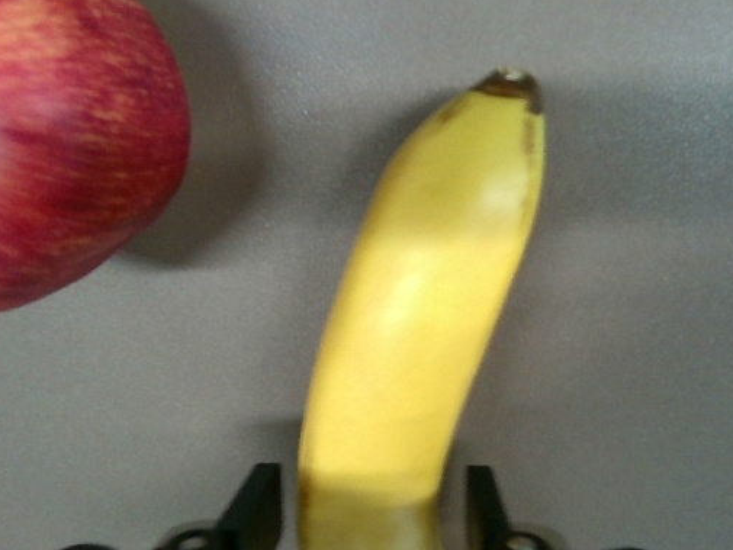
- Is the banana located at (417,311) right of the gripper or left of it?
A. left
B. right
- B. right
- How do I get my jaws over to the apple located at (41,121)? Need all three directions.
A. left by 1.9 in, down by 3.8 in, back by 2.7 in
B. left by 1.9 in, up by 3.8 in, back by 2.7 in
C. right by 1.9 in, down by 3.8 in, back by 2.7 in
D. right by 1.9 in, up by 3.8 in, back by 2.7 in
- B. left by 1.9 in, up by 3.8 in, back by 2.7 in
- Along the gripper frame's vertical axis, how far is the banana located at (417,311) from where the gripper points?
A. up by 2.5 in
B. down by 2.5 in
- A. up by 2.5 in
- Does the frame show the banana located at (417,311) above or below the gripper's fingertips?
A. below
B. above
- B. above
